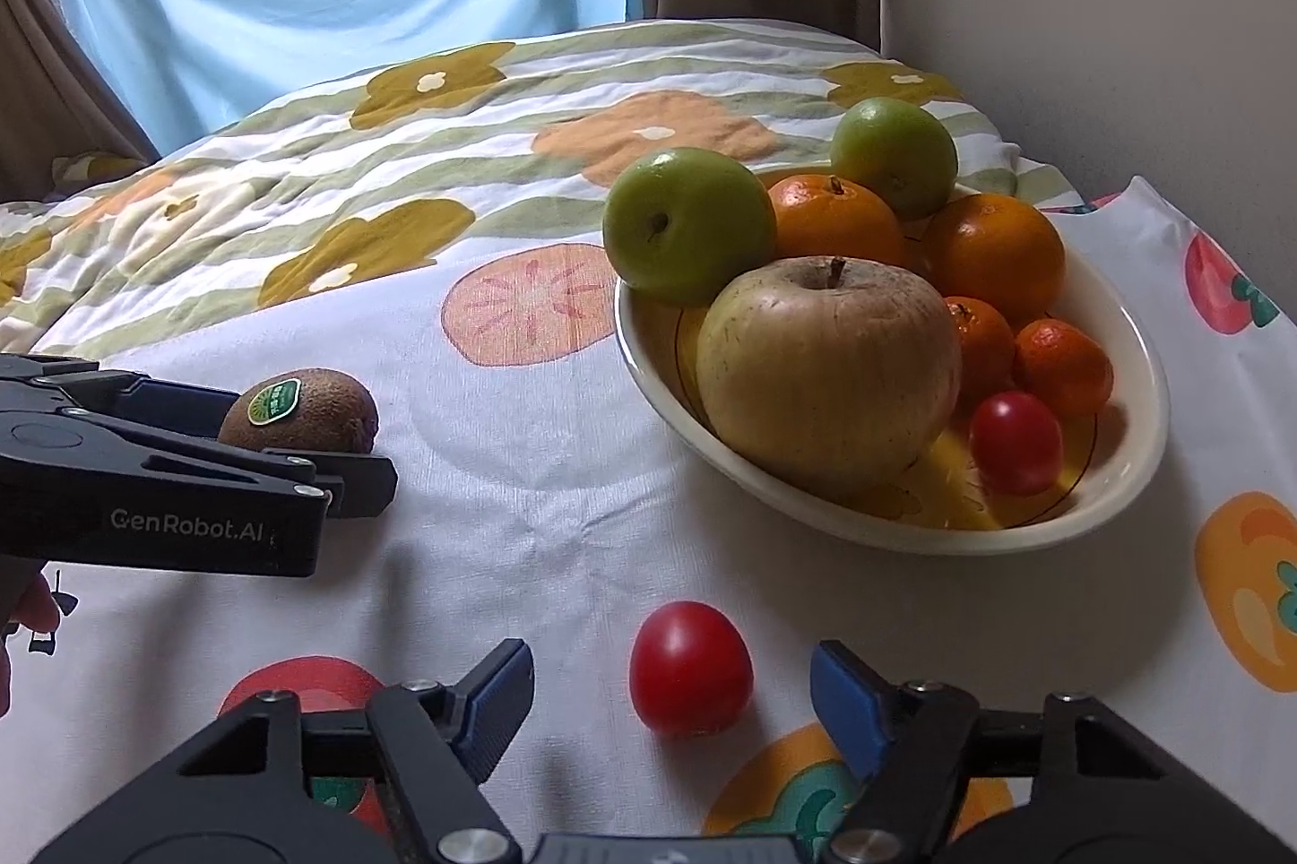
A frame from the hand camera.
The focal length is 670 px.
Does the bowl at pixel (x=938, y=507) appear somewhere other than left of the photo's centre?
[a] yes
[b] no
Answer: a
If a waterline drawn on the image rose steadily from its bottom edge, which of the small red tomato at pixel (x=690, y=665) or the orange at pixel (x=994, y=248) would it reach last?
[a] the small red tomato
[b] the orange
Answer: b
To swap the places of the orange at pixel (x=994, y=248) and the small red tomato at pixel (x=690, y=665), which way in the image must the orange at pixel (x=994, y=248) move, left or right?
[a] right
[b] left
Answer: b
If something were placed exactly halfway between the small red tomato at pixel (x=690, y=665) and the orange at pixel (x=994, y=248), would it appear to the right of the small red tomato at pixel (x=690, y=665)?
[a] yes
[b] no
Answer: a
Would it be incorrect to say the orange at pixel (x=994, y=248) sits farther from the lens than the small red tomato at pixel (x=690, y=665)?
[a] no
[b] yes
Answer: a
